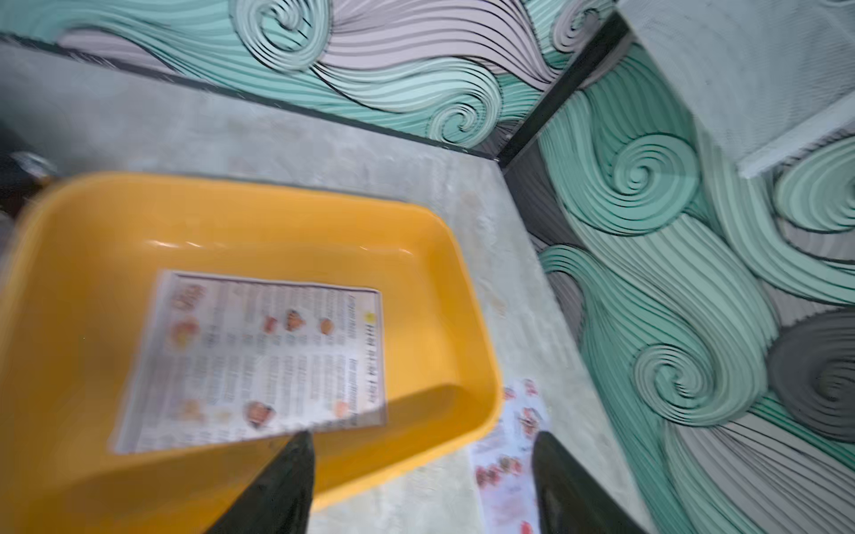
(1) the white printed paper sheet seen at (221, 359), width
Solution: ~5.4 in
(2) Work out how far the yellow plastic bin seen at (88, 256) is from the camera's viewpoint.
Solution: ~9.1 in
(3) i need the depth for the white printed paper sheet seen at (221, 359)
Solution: ~10.4 in
